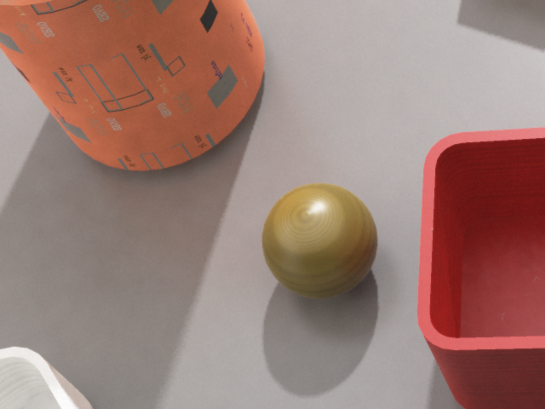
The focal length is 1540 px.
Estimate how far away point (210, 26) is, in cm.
53.5
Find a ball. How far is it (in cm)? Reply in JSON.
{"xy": [319, 240], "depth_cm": 51.0}
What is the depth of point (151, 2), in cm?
50.2
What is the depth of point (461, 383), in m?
0.48
